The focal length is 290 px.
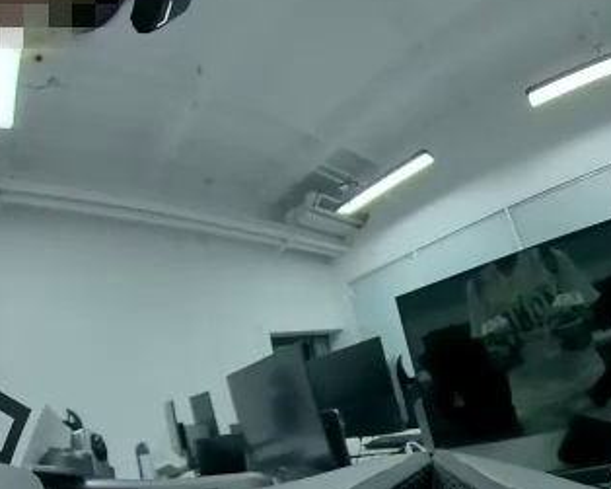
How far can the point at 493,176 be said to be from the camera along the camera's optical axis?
274.8cm

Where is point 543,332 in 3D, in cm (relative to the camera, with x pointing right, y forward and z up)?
(31.2, 29.2, -11.0)

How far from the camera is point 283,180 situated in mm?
3829

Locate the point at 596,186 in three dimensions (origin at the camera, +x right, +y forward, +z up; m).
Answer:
(2.574, 1.882, 0.734)

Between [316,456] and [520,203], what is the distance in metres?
2.960

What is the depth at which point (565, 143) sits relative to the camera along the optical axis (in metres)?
2.179

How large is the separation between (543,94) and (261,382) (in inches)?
109.42

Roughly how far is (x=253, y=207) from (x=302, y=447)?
11.571ft

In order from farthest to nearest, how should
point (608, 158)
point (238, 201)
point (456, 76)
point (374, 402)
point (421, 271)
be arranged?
1. point (238, 201)
2. point (421, 271)
3. point (456, 76)
4. point (608, 158)
5. point (374, 402)

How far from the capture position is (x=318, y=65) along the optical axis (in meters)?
2.560

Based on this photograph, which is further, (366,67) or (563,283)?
(366,67)

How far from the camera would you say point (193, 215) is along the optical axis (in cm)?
307.1

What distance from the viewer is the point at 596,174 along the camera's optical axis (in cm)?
189.9

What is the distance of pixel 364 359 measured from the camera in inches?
40.34

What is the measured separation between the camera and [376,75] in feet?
8.736

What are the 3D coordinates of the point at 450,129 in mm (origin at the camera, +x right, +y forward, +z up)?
(1597, 3219, 1454)

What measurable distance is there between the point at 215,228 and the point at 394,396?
2764mm

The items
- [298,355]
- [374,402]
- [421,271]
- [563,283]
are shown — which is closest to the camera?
[563,283]

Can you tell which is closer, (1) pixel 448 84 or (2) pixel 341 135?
(1) pixel 448 84

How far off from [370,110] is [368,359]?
274.6 centimetres

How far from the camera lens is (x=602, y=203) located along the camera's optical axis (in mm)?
1813

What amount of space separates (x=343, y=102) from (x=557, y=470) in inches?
126.27

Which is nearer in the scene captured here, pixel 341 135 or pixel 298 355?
pixel 298 355
